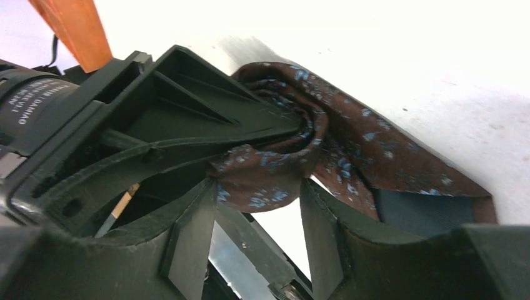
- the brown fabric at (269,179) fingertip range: 0.5 inches
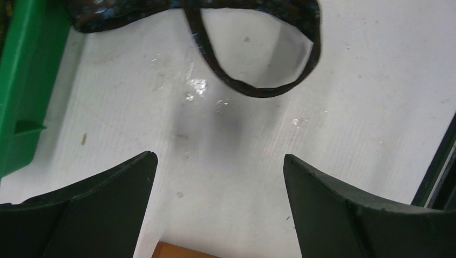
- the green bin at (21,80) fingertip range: 6.0 inches
